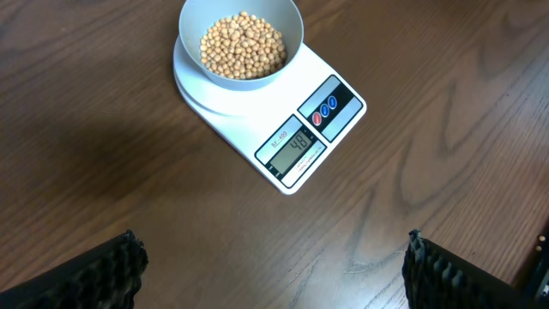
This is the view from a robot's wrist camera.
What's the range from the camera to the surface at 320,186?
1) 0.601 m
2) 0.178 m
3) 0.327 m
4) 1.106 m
3

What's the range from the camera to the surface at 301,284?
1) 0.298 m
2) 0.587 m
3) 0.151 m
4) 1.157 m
1

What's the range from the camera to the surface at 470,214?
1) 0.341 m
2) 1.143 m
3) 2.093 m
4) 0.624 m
1

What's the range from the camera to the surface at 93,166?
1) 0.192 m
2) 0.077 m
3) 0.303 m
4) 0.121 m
3

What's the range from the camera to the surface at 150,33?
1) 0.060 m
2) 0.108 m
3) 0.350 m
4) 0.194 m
3

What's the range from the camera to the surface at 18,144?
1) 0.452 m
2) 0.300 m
2

